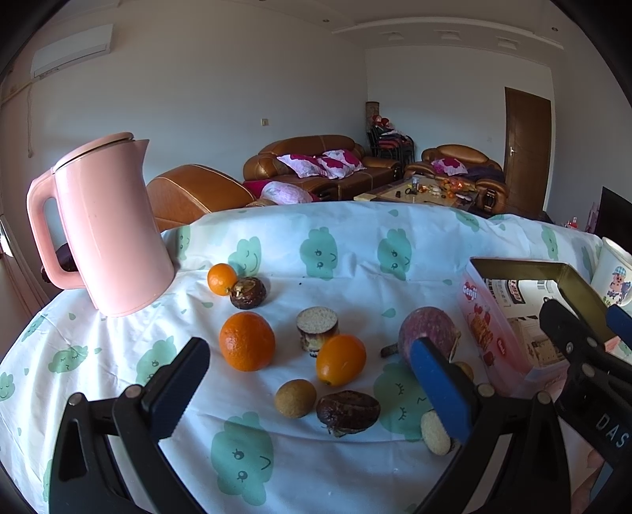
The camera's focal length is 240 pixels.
- Does the gap between the lens and point (393, 108) exceed 2 m?
= yep
- Does the gap between the lens and point (464, 169) exceed 2 m?
= yep
- Does the gap between the lens and point (271, 362) exceed 0.085 m?
= yep
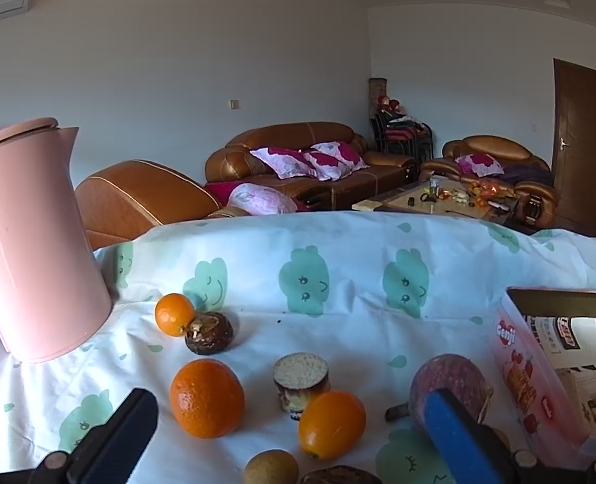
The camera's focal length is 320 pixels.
- Does the gap between the lens and point (319, 481) exceed 0.06 m?
= yep
- Does the gap between the lens and point (495, 165) exceed 7 m?
= nope
- Does the gap between the lens and point (361, 117) exceed 3 m?
= yep
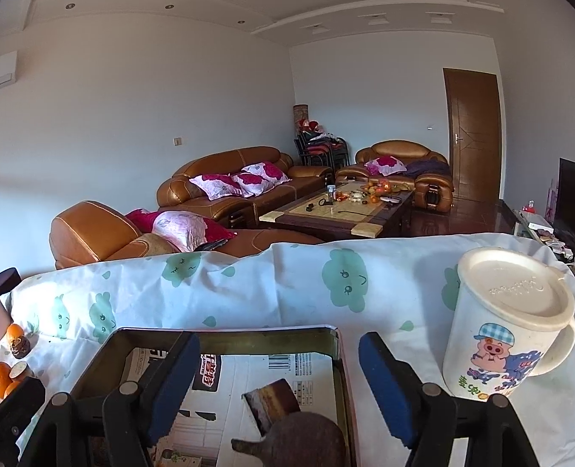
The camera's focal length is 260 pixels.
- Does the gap between the lens and point (489, 167) exceed 2 m?
= yep
- Does the gap between the lens and point (308, 202) exceed 1 m?
= yep
- Does the gap between the lens and point (279, 116) exceed 5.7 m?
= nope
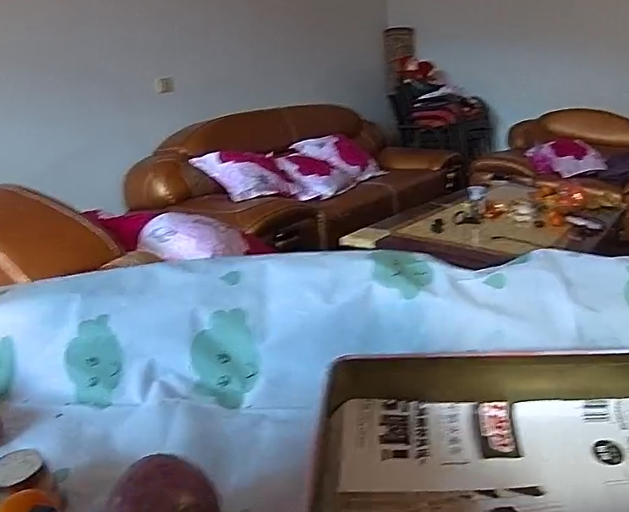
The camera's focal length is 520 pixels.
- Does the gap between the lens and point (185, 510) exceed 0.11 m?
= yep
- Does the gap between the lens and point (295, 59) exceed 2 m?
= yep
- Does the gap between the lens and point (436, 176) exceed 2 m?
= yep
